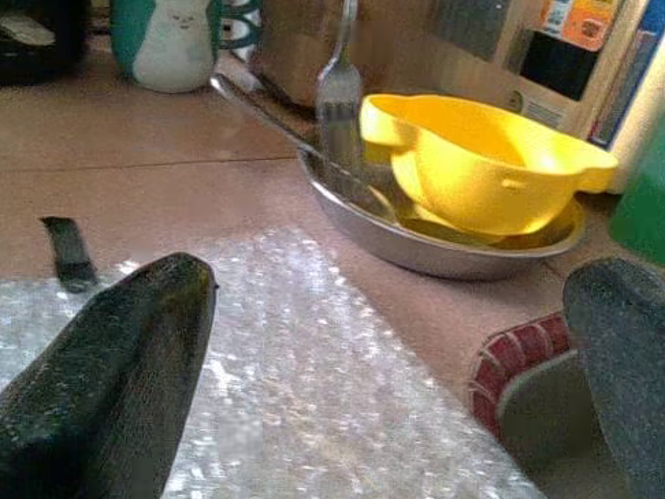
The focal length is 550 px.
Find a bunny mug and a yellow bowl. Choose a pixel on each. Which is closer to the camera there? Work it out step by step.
Bunny mug: pixel (168, 8), depth ≈ 37.4 cm
Yellow bowl: pixel (482, 166), depth ≈ 25.9 cm
Comparison: 25.9 < 37.4
Closer: yellow bowl
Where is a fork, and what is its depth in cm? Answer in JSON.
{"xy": [340, 84], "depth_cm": 27.8}
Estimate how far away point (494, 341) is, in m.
0.24
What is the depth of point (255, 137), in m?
0.38
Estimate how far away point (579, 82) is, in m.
0.37
